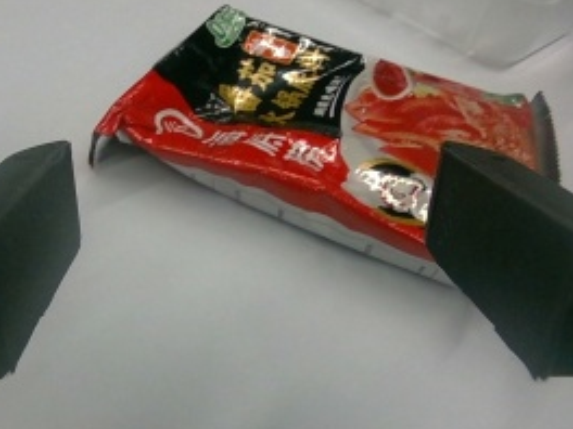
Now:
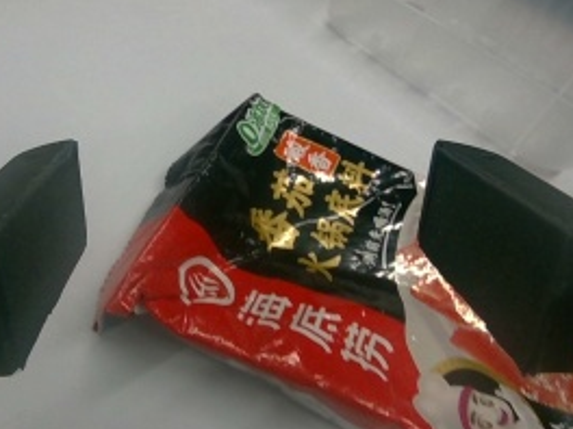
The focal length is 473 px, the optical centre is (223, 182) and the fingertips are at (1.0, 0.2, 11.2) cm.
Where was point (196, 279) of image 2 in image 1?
[171, 125]
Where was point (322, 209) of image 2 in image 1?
[282, 84]
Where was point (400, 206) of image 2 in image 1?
[349, 77]
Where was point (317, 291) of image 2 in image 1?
[270, 127]
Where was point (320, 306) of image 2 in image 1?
[269, 132]
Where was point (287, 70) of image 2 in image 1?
[262, 3]
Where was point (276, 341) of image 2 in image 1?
[231, 150]
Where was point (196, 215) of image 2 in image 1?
[169, 76]
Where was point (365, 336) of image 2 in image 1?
[306, 148]
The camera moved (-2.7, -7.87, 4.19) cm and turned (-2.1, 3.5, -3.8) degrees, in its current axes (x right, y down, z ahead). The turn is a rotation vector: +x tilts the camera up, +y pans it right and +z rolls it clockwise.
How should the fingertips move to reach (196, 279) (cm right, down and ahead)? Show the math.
In image 1: (171, 125)
Lens distortion: small
Without the rotation = (171, 125) rotated by (2.1, -3.5, 3.8) degrees = (146, 102)
Disparity in y = 102 - 279 = -177 px
Pixels from centre = 102 - 182 = -80 px
Depth = (focal length * move down - pixels from centre * move ahead) / disparity = (473 * (-7.87) - (-80) * 4.19) / (-177) = (-3722.51 - (-335.2)) / (-177) = -3387.31 / (-177) = 19.1 cm
Right of the camera = (x - centre x) * depth / focal length = (196 - 223) * 19.1 / 473 = -1.1 cm
Down from the camera = (y - centre y) * depth / focal length = (279 - 182) * 19.1 / 473 = 3.9 cm
From the fingertips = (right, down, depth) - fingertips = (-1.1, 3.9, 19.1) - (1.0, 0.2, 11.2) = (-2.1, 3.7, 7.9) cm
Between the fingers? no
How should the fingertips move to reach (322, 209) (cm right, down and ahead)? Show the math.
In image 1: (282, 84)
Lens distortion: small
Without the rotation = (282, 84) rotated by (2.1, -3.5, 3.8) degrees = (260, 70)
Disparity in y = 70 - 209 = -139 px
Pixels from centre = 70 - 182 = -112 px
Depth = (focal length * move down - pixels from centre * move ahead) / disparity = (473 * (-7.87) - (-112) * 4.19) / (-139) = (-3722.51 - (-469.28)) / (-139) = -3253.23 / (-139) = 23.4 cm
Right of the camera = (x - centre x) * depth / focal length = (322 - 223) * 23.4 / 473 = 4.9 cm
Down from the camera = (y - centre y) * depth / focal length = (209 - 182) * 23.4 / 473 = 1.3 cm
From the fingertips = (right, down, depth) - fingertips = (4.9, 1.3, 23.4) - (1.0, 0.2, 11.2) = (3.9, 1.1, 12.2) cm
Between the fingers? no
